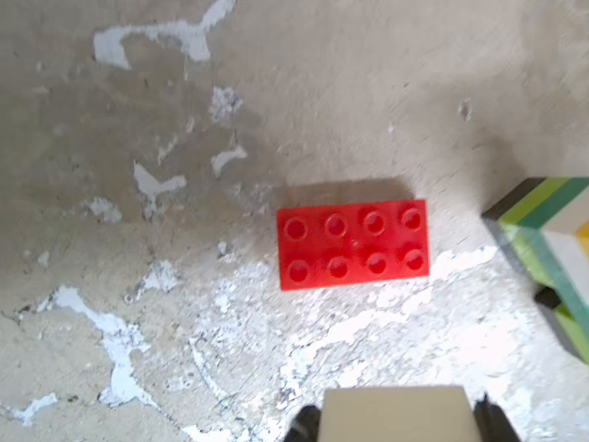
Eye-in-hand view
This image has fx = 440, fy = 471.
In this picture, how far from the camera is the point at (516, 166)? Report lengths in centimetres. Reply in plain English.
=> The range from the camera to the point at (516, 166) is 19.7 centimetres.
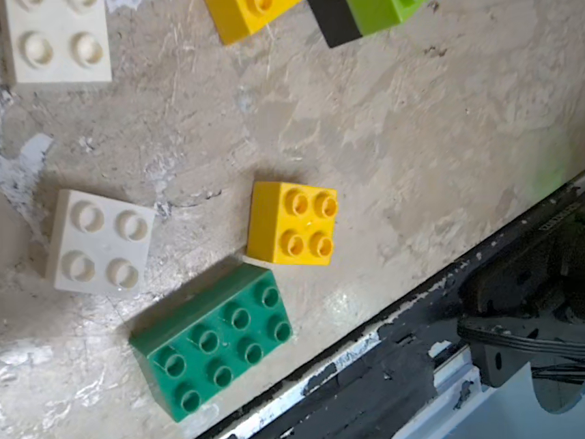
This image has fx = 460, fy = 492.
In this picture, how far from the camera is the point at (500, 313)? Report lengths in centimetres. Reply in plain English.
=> The range from the camera to the point at (500, 313) is 32.1 centimetres.
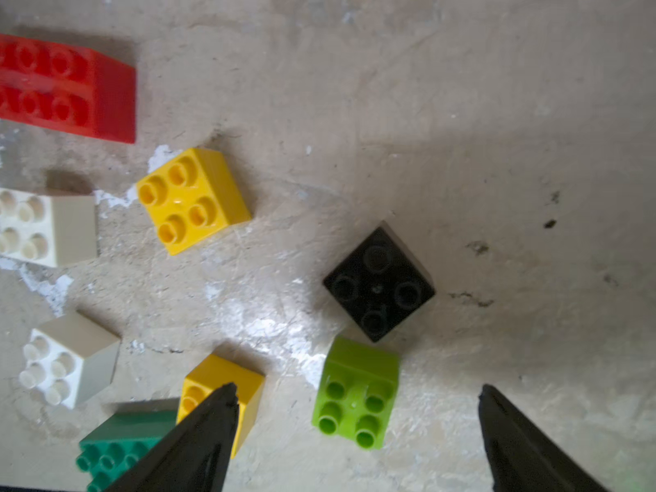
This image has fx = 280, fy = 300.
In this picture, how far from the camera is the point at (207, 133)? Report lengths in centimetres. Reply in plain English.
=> The range from the camera to the point at (207, 133) is 13.1 centimetres.
